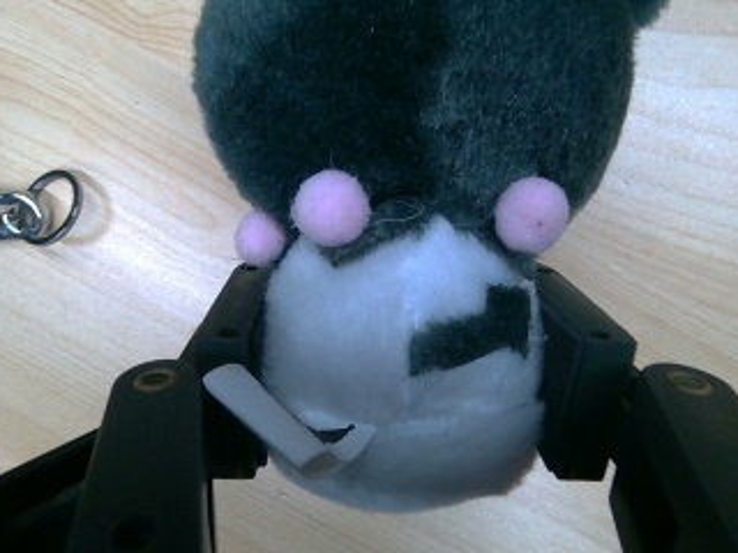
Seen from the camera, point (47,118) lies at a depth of 18.5 cm.
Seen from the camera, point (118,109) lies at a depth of 18.2 cm.
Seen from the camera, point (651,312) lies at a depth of 17.1 cm.
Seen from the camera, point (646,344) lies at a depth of 17.2 cm.
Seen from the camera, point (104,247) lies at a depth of 18.6 cm.
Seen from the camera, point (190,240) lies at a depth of 18.3 cm.
